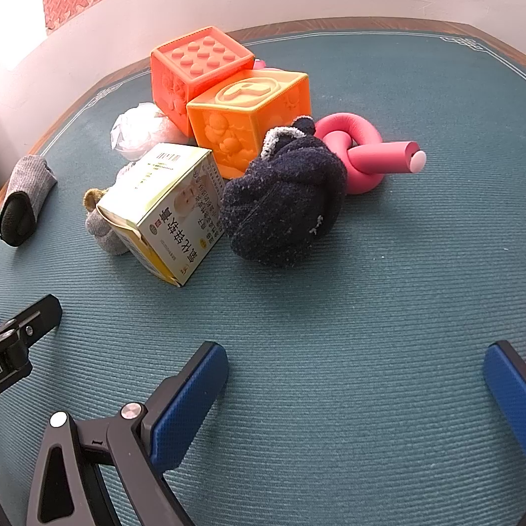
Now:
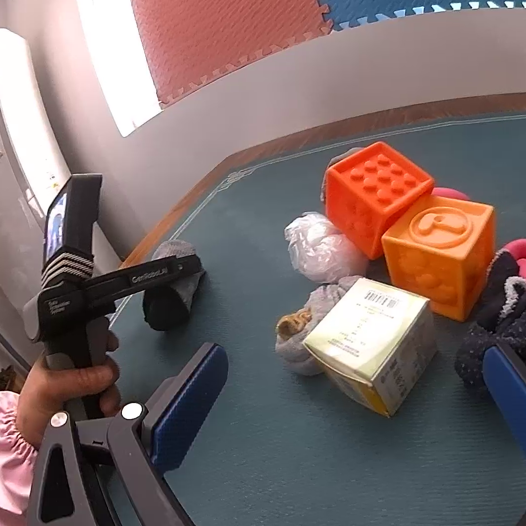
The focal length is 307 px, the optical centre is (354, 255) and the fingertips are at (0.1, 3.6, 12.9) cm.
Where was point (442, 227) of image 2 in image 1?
[247, 92]
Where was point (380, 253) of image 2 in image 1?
[190, 124]
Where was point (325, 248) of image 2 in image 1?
[144, 128]
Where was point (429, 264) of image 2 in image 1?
[229, 127]
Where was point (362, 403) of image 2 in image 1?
[153, 271]
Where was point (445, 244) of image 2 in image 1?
[242, 103]
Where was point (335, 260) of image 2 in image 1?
[150, 138]
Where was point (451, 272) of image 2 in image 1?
[247, 132]
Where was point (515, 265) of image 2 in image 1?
[310, 127]
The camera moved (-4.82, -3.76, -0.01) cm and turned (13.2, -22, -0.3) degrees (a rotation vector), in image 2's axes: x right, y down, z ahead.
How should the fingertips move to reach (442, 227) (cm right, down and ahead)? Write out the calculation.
In image 1: (247, 92)
Lens distortion: too large to triangulate
Depth: about 17.4 cm
Right of the camera: about 5.2 cm
Down from the camera: about -1.6 cm
Offset = (right, down, depth) - fingertips = (5.2, -1.6, 17.4) - (0.1, 3.6, 12.9) = (5.1, -5.2, 4.5) cm
Would the fingertips close on that exact spot? no
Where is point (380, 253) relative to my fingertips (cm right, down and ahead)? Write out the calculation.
In image 1: (190, 124)
Lens distortion: too large to triangulate
Depth: about 20.5 cm
Right of the camera = (x - centre x) * depth / focal length = (380 - 354) * 20.5 / 307 = 1.7 cm
Down from the camera = (y - centre y) * depth / focal length = (253 - 255) * 20.5 / 307 = -0.1 cm
Offset = (right, down, depth) - fingertips = (1.7, -0.1, 20.5) - (0.1, 3.6, 12.9) = (1.6, -3.7, 7.6) cm
Would the fingertips close on that exact spot? no
